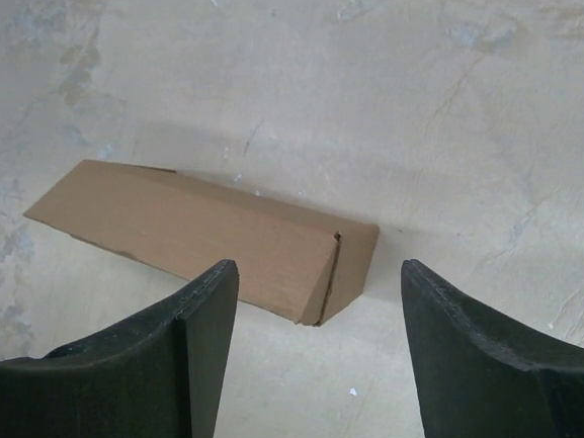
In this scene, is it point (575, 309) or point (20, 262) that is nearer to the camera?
point (575, 309)

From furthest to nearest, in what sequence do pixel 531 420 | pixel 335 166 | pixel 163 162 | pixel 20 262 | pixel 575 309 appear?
pixel 20 262 → pixel 163 162 → pixel 335 166 → pixel 575 309 → pixel 531 420

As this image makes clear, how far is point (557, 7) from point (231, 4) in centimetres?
23.1

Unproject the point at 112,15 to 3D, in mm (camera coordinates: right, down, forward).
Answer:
(-154, -176, 392)

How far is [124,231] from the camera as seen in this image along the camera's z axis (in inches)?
10.41

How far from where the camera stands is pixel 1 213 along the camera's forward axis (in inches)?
18.05

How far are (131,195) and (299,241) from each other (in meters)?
0.114

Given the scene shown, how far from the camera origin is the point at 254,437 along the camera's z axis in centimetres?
35.5

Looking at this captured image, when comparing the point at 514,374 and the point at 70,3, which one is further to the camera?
the point at 70,3

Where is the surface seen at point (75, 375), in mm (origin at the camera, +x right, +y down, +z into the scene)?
(-26, 19, 54)

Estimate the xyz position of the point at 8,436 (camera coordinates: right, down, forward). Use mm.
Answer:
(-30, 23, 48)

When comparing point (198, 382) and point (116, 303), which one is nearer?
point (198, 382)

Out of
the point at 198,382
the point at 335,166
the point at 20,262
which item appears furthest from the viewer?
the point at 20,262

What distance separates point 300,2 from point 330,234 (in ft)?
0.634

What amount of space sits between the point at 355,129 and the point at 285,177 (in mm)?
64

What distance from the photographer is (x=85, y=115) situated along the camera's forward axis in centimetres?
40.9

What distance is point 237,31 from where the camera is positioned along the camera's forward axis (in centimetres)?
34.5

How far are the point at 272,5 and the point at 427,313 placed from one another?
0.294m

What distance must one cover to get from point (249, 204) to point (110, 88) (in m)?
0.213

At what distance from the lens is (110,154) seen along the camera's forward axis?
40.0cm

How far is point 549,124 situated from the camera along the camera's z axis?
263mm

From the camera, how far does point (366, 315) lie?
12.38 inches

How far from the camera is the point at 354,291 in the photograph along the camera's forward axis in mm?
293
